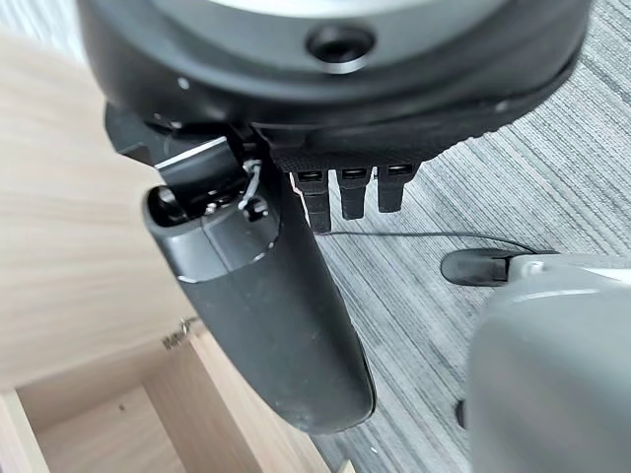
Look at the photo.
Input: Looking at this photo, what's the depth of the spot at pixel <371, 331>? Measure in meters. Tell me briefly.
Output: The spot at pixel <371, 331> sits about 0.626 m away.
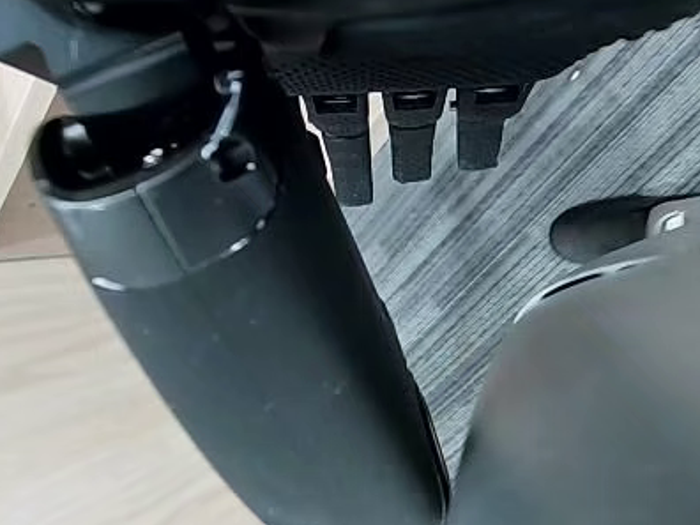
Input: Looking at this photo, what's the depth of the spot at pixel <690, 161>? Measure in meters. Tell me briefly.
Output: The spot at pixel <690, 161> sits about 0.522 m away.
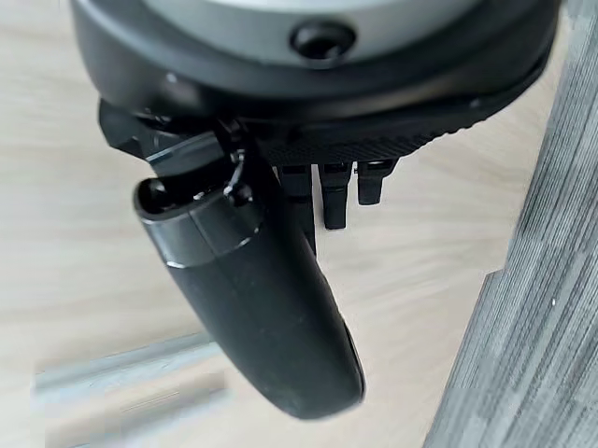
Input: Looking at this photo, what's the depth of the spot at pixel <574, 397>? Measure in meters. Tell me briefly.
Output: The spot at pixel <574, 397> sits about 0.514 m away.
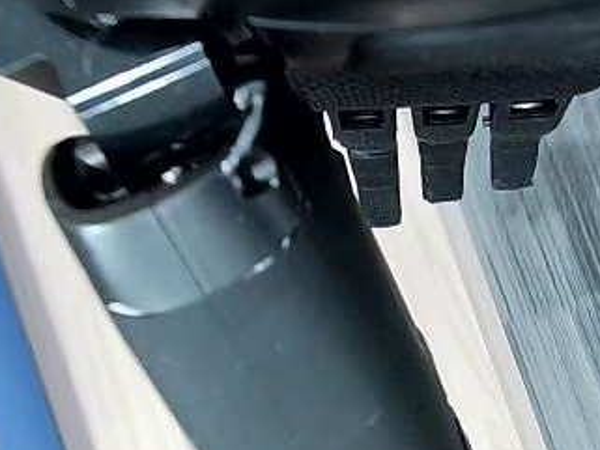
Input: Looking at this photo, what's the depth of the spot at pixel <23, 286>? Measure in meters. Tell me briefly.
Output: The spot at pixel <23, 286> sits about 0.350 m away.
